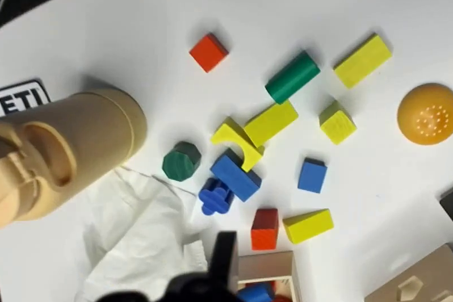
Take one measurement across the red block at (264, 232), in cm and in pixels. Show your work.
Real size ≈ 5.5 cm
Opposite edges: (264, 209), (264, 250)
Size in pixels = 250 − 209 = 41 px
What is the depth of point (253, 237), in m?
0.508
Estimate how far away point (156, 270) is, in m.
0.531
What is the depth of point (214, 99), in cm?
49.4
